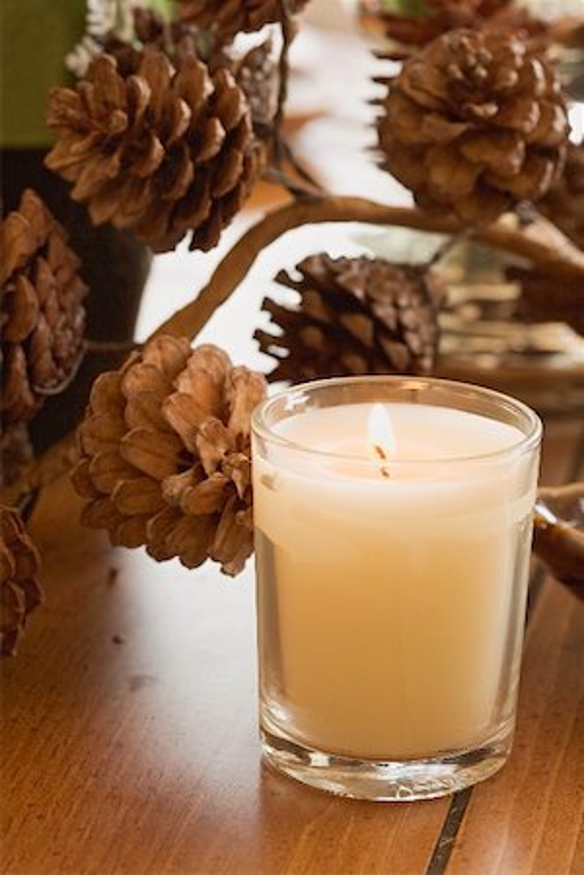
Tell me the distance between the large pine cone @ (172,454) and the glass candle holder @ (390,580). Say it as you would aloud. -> Six centimetres
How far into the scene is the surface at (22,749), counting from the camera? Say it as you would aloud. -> Forty-eight centimetres
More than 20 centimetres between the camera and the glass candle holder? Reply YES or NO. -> YES
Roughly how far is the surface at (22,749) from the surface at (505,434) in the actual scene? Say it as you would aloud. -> Eleven centimetres
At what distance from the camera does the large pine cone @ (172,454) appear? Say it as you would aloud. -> Forty-eight centimetres
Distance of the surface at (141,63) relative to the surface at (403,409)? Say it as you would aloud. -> Ten centimetres
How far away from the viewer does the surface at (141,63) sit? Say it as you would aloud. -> Fifty-two centimetres
